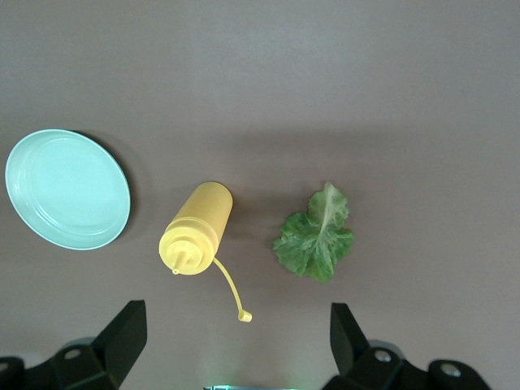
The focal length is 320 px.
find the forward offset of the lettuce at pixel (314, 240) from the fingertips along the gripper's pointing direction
Approximately 329 mm

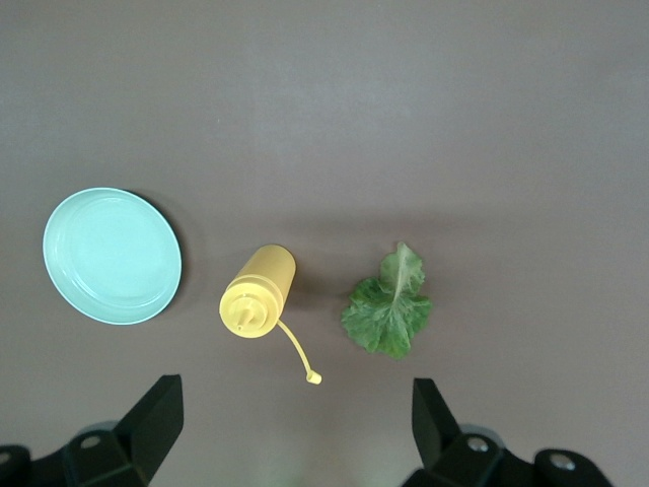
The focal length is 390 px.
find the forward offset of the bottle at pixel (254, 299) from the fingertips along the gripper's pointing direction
Approximately 227 mm

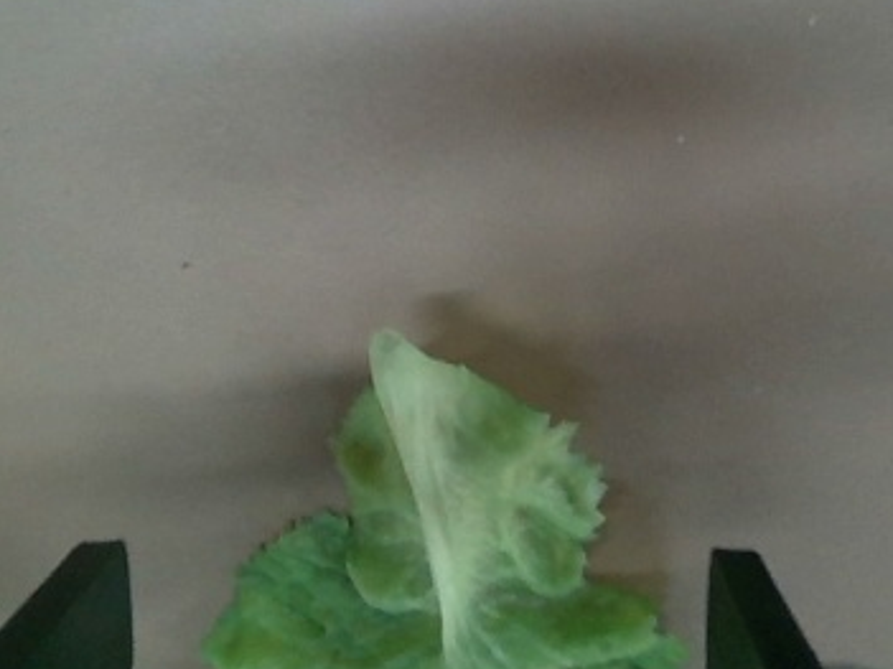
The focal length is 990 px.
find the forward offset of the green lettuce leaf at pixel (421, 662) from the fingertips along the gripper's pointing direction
Approximately 67 mm

